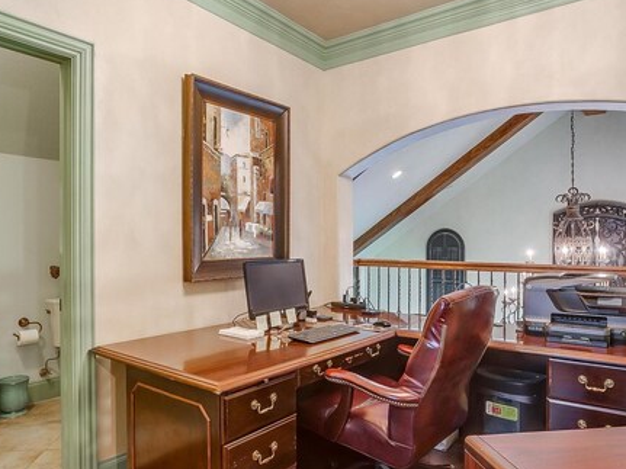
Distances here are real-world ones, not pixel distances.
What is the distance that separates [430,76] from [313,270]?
66.6 inches

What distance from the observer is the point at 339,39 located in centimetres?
354

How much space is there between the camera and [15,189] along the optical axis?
11.7 feet

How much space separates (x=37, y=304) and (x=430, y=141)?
4.43 meters

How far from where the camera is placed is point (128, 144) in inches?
93.6

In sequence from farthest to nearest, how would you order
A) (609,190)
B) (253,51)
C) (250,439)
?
(609,190) > (253,51) > (250,439)

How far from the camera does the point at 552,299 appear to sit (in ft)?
8.29

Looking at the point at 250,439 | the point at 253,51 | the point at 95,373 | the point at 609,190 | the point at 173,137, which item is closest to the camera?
the point at 250,439

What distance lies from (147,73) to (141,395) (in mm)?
1679

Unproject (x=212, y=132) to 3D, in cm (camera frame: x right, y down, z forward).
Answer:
(-60, -61, 273)

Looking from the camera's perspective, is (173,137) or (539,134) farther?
(539,134)

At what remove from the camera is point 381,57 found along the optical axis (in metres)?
3.38

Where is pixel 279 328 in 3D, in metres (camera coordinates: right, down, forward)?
(-0.19, 0.55, 2.58)

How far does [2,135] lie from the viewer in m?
3.35

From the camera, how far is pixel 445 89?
121 inches

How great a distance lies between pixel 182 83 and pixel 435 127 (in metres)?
1.71

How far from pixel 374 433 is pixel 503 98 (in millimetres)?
2213

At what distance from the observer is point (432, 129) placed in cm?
321

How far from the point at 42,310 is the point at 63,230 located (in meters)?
1.90

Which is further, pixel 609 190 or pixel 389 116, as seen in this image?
pixel 609 190

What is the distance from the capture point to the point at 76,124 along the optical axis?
2.18m

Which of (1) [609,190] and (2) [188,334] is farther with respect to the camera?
(1) [609,190]

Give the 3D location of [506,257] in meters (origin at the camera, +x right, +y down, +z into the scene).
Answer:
(3.34, 0.41, 7.52)
